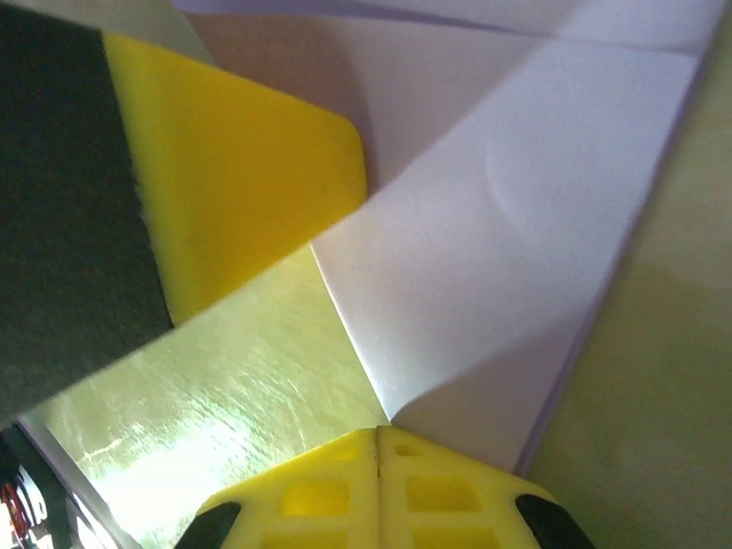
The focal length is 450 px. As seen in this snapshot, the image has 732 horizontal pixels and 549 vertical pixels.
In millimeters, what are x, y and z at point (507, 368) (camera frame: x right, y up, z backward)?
(23, -15, -74)

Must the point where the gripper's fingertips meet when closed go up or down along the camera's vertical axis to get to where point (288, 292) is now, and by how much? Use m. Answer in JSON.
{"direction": "up", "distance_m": 0.033}

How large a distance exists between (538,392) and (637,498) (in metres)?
0.020

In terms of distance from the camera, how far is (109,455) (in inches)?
8.10

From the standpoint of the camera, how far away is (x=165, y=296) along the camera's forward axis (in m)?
0.054

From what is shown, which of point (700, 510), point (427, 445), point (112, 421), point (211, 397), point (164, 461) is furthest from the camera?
point (112, 421)

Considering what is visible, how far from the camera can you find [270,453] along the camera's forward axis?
0.122 metres

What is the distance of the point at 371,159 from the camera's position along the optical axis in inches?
3.18

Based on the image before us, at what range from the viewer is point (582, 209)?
0.201ft

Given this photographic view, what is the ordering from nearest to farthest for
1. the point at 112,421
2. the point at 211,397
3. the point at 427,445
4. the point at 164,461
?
the point at 427,445, the point at 211,397, the point at 164,461, the point at 112,421

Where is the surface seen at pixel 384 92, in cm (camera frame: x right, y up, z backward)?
(0.3, 3.1, -7.6)

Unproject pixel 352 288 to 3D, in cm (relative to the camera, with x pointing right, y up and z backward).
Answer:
(-0.3, -0.3, -9.0)

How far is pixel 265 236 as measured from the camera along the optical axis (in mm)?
62

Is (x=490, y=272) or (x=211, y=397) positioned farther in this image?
(x=211, y=397)

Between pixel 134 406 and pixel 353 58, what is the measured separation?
0.159m

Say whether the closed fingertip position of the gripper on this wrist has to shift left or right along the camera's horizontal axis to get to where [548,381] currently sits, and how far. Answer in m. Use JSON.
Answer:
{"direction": "right", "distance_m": 0.026}

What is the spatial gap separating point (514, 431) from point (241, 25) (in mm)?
96

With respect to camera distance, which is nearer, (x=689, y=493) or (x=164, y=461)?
(x=689, y=493)

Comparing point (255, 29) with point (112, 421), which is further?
point (112, 421)

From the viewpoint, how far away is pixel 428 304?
3.16 inches

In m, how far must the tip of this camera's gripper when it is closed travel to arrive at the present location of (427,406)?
0.016

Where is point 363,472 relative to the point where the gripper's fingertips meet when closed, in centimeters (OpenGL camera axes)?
(-0.3, 0.4, 2.1)

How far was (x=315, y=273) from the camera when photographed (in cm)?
9.6

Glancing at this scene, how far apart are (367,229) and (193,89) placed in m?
0.040

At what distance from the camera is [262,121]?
61mm

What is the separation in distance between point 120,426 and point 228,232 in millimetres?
172

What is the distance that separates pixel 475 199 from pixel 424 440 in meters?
0.046
